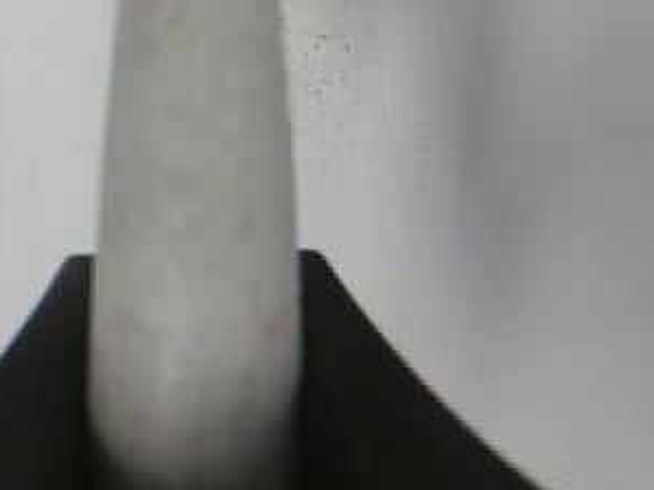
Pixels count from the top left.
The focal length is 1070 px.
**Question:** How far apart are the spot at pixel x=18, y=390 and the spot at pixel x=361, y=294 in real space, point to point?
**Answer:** 9.6 inches.

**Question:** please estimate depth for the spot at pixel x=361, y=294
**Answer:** 13.0 inches.

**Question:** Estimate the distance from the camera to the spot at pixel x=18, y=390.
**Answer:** 3.5 inches.

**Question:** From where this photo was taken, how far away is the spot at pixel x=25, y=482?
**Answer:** 3.0 inches.

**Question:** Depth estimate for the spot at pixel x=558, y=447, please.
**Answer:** 13.7 inches.

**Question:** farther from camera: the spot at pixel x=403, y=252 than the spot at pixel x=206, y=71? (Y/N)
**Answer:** Y.

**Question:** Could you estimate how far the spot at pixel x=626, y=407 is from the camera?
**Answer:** 13.5 inches.

